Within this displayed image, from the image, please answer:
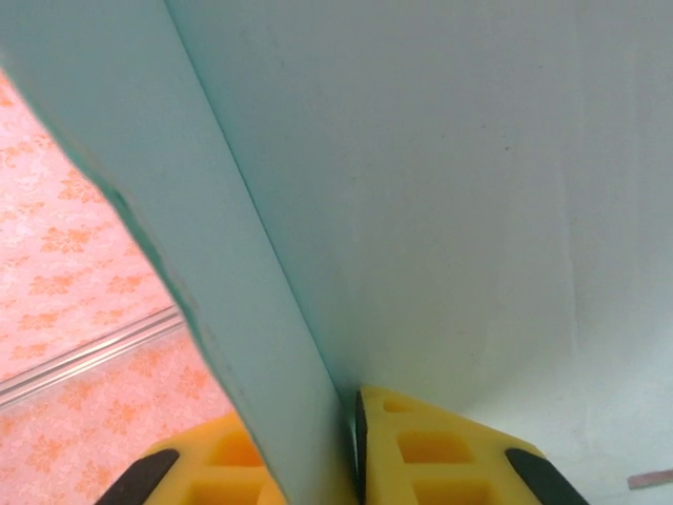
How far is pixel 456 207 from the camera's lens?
0.07 metres

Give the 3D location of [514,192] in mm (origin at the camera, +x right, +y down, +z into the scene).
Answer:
(30, -10, 71)

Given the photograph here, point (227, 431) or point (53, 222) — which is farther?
point (53, 222)

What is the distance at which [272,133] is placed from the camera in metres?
0.06

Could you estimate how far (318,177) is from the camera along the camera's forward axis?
65mm

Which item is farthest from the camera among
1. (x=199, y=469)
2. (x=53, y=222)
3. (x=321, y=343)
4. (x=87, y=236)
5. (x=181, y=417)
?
(x=181, y=417)

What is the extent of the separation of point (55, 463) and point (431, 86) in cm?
82.7

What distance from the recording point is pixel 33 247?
457mm

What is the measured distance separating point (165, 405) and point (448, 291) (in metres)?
0.72

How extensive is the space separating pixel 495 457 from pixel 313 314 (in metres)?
0.04

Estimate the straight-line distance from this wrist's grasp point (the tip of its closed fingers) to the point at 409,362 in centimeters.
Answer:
1.9

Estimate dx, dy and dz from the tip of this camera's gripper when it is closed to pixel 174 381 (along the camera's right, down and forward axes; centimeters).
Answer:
(-28.5, 19.0, 60.4)

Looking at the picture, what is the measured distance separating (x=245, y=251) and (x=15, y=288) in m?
0.59

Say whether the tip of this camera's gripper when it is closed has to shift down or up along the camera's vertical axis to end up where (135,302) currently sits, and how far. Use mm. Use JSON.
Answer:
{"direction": "down", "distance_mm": 51}

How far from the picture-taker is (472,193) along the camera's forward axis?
0.07 metres

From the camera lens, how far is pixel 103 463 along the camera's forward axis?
642 millimetres

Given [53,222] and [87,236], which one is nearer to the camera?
[53,222]

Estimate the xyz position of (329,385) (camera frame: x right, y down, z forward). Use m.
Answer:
(-0.002, 0.027, 0.080)

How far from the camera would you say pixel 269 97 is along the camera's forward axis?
2.30 inches

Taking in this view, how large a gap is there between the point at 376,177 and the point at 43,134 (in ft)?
1.31

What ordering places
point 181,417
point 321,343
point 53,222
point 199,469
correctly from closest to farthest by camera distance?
1. point 199,469
2. point 321,343
3. point 53,222
4. point 181,417

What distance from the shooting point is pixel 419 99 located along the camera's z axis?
0.203ft

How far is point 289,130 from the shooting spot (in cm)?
6.1

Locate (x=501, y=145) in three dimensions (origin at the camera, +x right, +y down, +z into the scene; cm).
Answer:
(2.6, -1.7, 6.7)

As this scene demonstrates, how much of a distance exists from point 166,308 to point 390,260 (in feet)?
2.38

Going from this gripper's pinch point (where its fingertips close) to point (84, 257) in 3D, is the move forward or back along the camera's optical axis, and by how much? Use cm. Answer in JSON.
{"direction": "forward", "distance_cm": 41.8}
